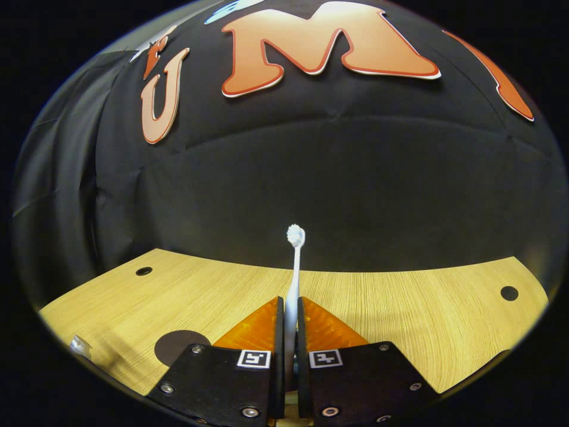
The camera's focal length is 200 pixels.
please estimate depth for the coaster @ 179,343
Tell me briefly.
The camera is separated from the coaster @ 179,343 by 7.2 inches.

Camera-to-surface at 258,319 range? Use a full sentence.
The surface at 258,319 appears at a camera distance of 4.0 inches.

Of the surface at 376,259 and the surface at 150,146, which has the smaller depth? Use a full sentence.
The surface at 376,259 and the surface at 150,146 differ in depth, and the closer of them is the surface at 376,259.

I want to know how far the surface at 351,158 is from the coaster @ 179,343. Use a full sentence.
Going straight from the surface at 351,158 to the coaster @ 179,343 covers 16.0 inches.

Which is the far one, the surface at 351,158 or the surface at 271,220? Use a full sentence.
Between the surface at 351,158 and the surface at 271,220, the one lying at greater depth is the surface at 271,220.

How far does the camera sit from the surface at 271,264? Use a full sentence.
The distance between the lens and the surface at 271,264 is 15.7 inches.

